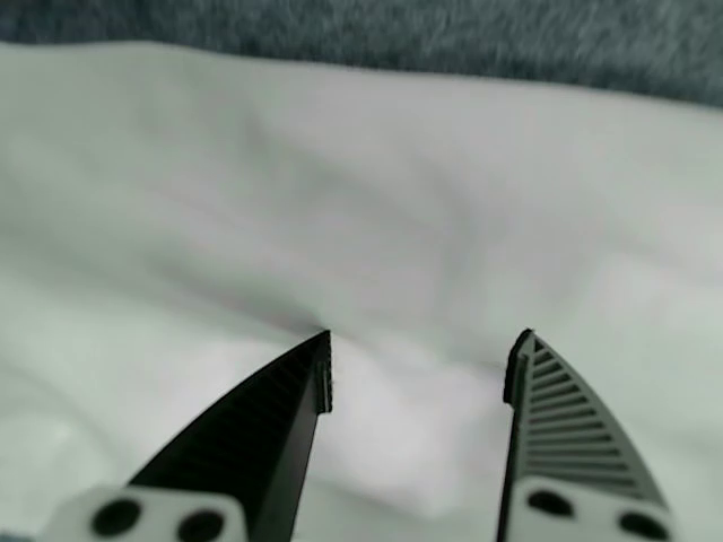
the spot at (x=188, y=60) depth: 0.13 m
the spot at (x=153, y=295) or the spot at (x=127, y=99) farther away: the spot at (x=153, y=295)
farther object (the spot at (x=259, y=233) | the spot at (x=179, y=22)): the spot at (x=259, y=233)
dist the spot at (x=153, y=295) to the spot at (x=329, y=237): 0.06 m
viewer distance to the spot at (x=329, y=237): 0.14 m
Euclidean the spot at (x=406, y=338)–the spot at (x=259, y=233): 0.05 m
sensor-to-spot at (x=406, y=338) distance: 0.15 m
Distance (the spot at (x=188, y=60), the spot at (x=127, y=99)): 0.02 m
